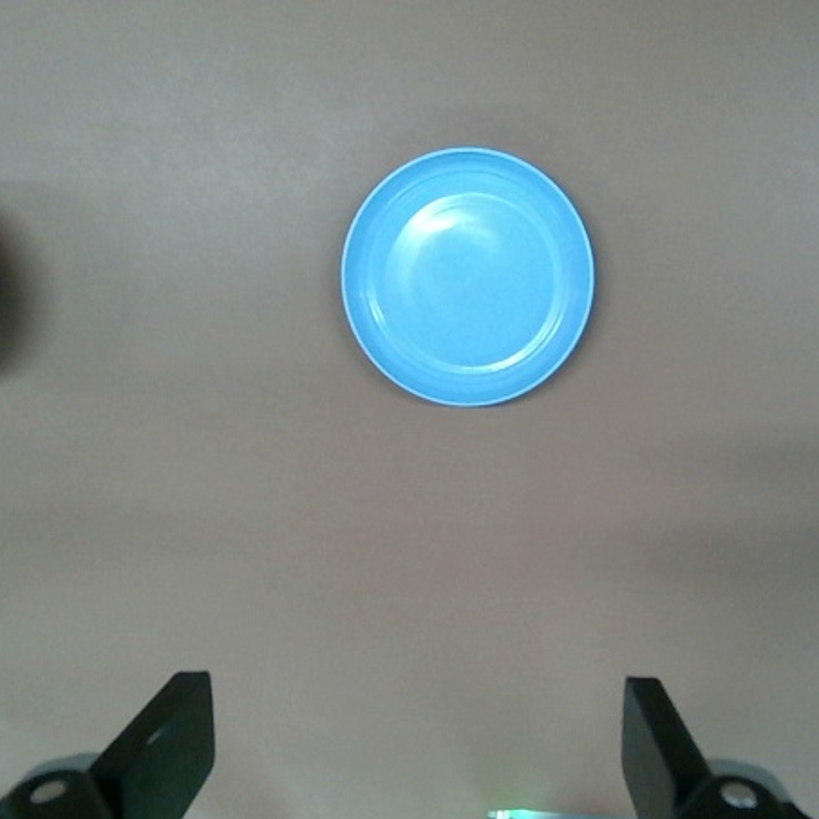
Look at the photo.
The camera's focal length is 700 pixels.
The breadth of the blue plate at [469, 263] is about 19.7cm.
